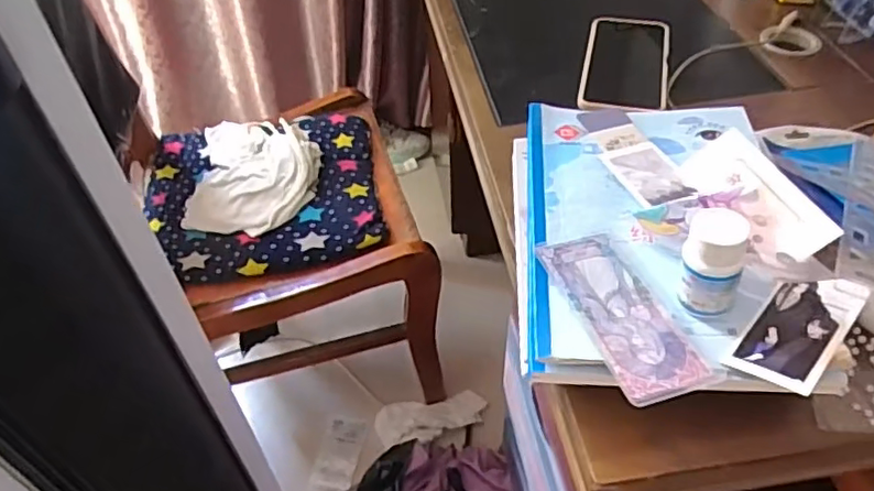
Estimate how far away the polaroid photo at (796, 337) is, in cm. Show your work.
Endpoints: (842, 278), (776, 385)
True span ≈ 7.2 cm
Span in pixels = sqrt((842 - 776)^2 + (385 - 278)^2) = 126 px
Focal length ≈ 650 px
Depth = focal length * true span / span in pixels = 650 * 7.2 / 126 = 37.1 cm
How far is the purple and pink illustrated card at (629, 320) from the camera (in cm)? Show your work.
Endpoints: (551, 244), (679, 395)
True span ≈ 12.3 cm
Span in pixels = sqrt((679 - 551)^2 + (395 - 244)^2) = 198 px
Depth = focal length * true span / span in pixels = 650 * 12.3 / 198 = 40.4 cm
